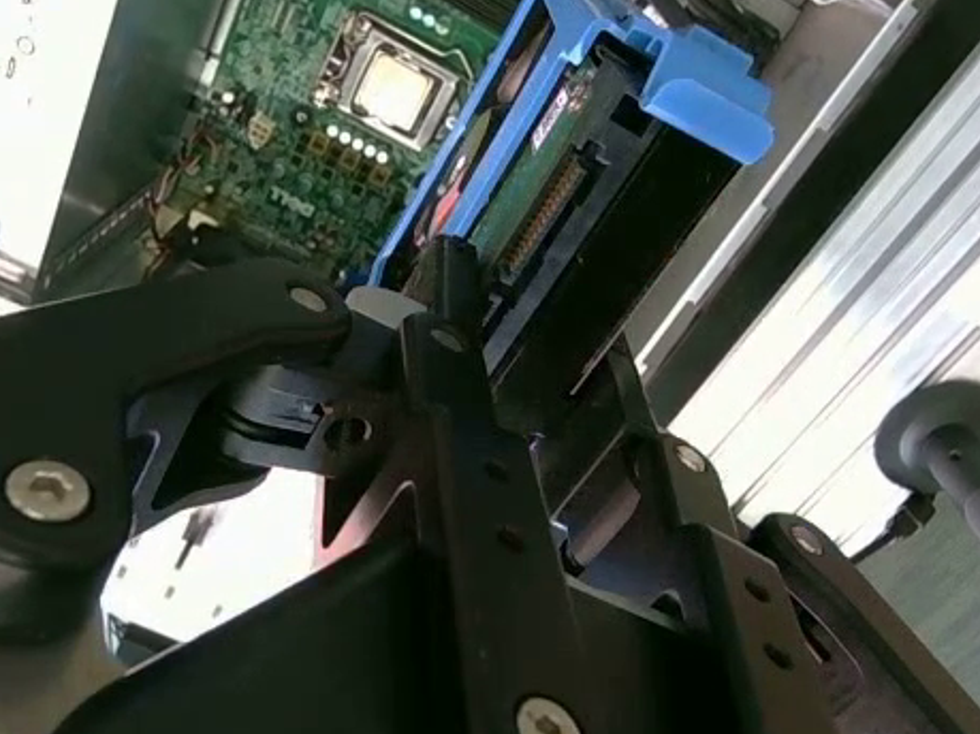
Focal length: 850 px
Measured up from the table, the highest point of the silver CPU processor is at 0.02 m.
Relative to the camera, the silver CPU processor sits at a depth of 0.43 m.
